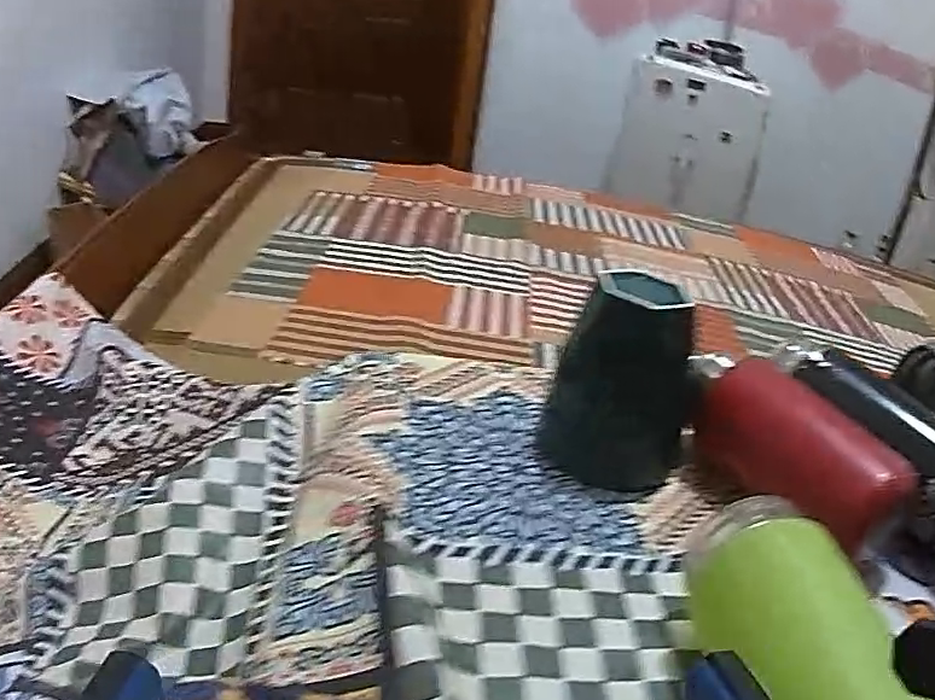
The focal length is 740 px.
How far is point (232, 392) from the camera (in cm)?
46.3
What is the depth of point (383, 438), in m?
0.343
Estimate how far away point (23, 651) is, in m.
0.276
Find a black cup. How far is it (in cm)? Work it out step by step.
Position in the image: (621, 389)
Edge pixels: (596, 487), (659, 277)
Apparent size = √((659 - 596)² + (487 - 277)²) = 219 px
Physical size ≈ 10.1 cm
Distance = focal length × physical size / apparent size = 740 × 10.1 / 219 = 34.1 cm
